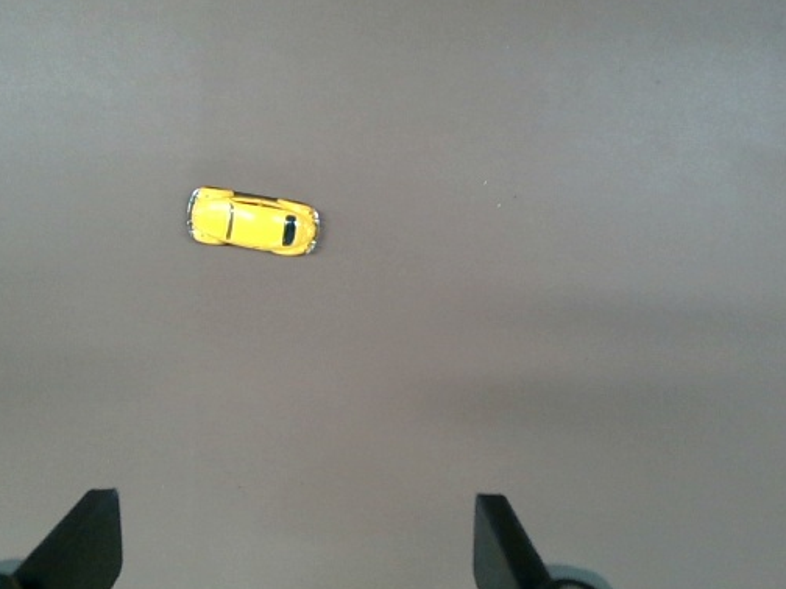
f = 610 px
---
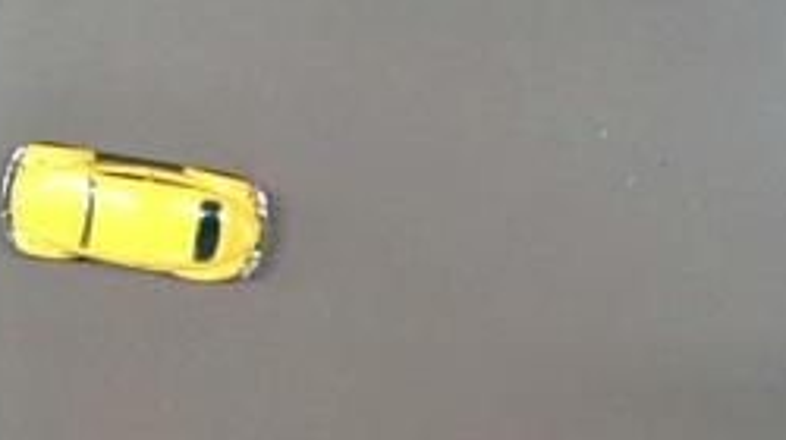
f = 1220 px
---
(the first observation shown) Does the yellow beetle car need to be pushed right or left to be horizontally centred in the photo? Right
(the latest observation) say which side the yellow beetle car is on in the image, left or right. Left
